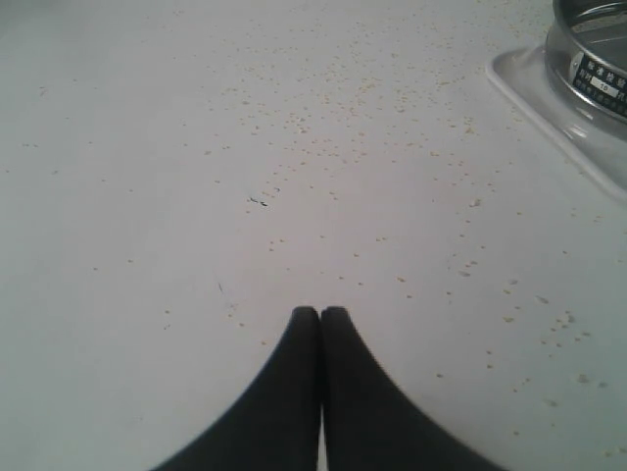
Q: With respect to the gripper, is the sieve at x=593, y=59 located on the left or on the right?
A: right
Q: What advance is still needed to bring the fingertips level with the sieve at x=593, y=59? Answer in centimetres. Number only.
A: 23
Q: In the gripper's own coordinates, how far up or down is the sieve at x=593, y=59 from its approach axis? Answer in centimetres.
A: 5 up
